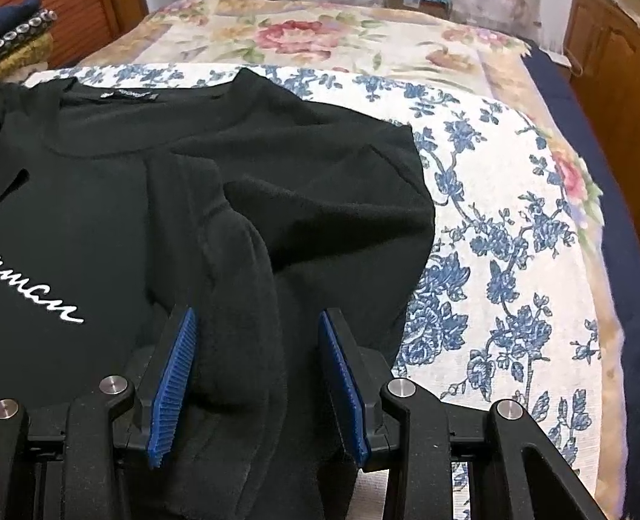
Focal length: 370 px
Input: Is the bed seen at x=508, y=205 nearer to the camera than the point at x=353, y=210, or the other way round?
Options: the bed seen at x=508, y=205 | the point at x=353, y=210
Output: the point at x=353, y=210
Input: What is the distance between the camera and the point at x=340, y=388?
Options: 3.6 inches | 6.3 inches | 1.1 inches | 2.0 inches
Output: 3.6 inches
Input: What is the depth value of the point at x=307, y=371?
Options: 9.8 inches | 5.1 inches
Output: 5.1 inches
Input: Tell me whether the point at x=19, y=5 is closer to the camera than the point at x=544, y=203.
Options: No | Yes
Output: No
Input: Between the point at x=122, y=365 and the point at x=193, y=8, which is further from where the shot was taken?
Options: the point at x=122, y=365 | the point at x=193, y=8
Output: the point at x=193, y=8
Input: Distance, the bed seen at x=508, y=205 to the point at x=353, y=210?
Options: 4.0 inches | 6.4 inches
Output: 4.0 inches
